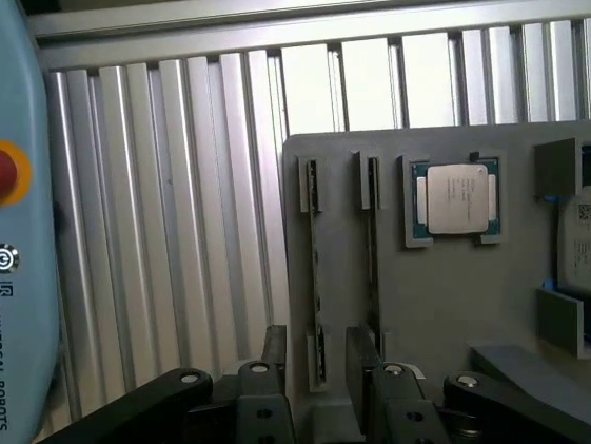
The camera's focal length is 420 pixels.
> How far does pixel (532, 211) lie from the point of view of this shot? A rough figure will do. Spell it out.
twenty-seven centimetres
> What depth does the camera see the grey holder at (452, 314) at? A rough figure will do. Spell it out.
twenty-seven centimetres
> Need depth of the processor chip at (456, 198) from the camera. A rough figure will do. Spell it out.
twenty-six centimetres
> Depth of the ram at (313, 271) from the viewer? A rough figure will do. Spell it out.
twenty-six centimetres
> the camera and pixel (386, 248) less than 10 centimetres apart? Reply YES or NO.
NO
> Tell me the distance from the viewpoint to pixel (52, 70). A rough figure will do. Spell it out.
twenty-seven centimetres
